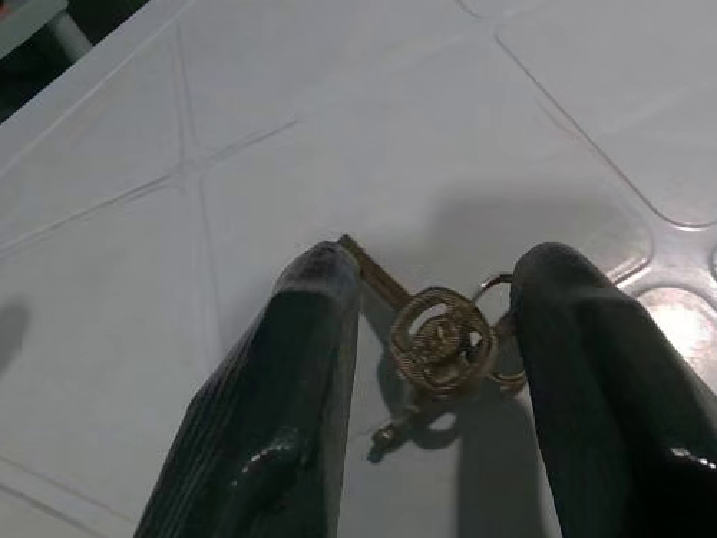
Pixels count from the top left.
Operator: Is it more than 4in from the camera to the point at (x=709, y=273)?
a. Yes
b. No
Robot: a
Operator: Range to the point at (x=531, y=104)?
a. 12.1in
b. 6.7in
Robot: b
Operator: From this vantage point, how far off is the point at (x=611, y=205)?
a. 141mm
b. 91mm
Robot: a
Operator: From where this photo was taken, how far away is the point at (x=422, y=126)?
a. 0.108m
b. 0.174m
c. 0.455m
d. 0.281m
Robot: b
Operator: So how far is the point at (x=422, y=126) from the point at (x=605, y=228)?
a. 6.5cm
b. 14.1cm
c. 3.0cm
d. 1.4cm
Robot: a
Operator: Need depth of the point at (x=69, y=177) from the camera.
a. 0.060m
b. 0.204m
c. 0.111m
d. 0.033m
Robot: b
